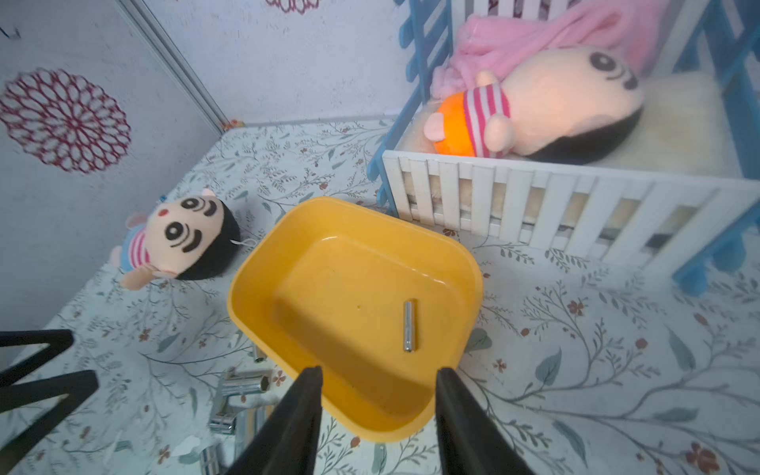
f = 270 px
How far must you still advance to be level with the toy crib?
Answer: Around 12.4 centimeters.
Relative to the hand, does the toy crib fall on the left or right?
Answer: Right.
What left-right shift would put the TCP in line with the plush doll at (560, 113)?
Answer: 15.2 centimeters to the right.
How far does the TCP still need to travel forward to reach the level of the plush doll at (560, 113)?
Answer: Around 17.9 centimeters.
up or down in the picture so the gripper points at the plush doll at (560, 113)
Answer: Up.
